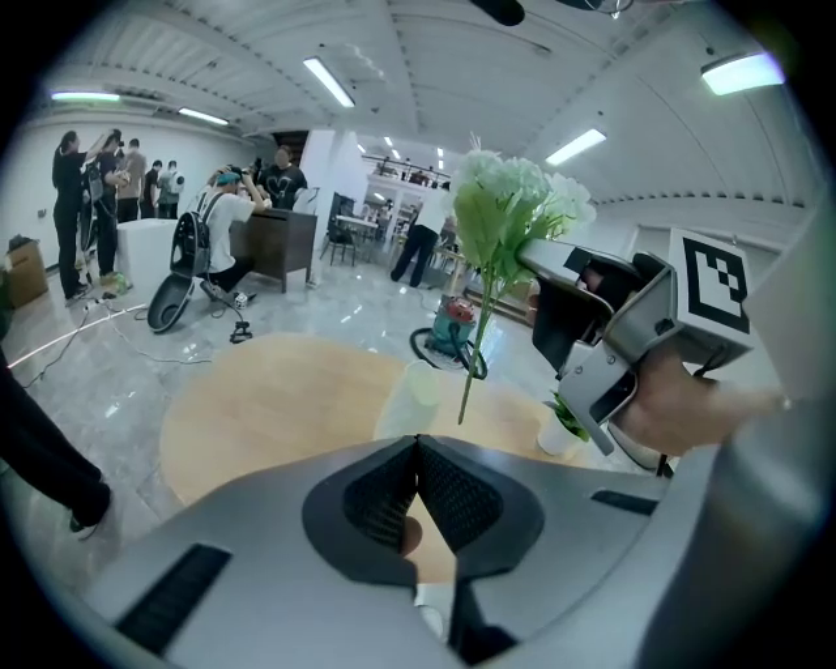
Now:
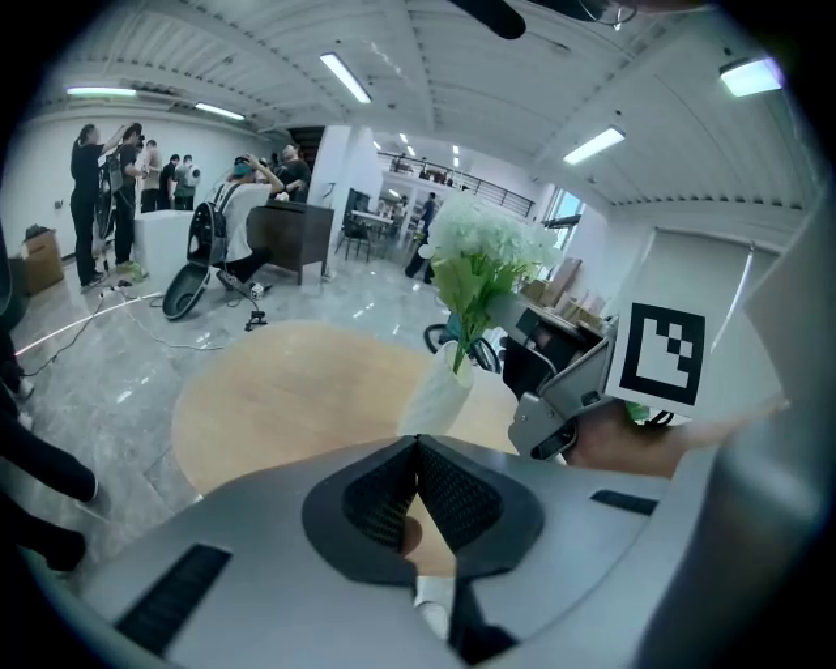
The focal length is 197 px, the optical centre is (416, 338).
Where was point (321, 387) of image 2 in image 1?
[303, 401]
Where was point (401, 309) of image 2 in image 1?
[387, 313]
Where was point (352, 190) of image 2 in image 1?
[336, 194]
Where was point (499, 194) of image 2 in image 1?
hidden
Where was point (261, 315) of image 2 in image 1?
[246, 326]
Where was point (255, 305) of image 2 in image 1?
[239, 315]
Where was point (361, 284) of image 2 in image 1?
[346, 289]
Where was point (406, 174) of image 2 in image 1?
[391, 177]
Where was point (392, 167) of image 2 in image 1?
[377, 171]
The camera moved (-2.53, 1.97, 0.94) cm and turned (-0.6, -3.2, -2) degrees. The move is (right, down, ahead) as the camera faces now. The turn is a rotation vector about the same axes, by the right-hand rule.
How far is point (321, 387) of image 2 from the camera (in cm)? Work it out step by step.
In image 1: (303, 401)
Lens distortion: too large to triangulate
Depth ≈ 35.7 cm
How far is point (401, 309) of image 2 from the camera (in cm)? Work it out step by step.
In image 1: (387, 313)
Lens distortion: small
With the camera's turn undone = (387, 313) rotated by (0.6, 3.2, 2) degrees = (399, 310)
Shift in x = 399 - 401 = -2 px, too small to triangulate
Depth ≈ 197.8 cm
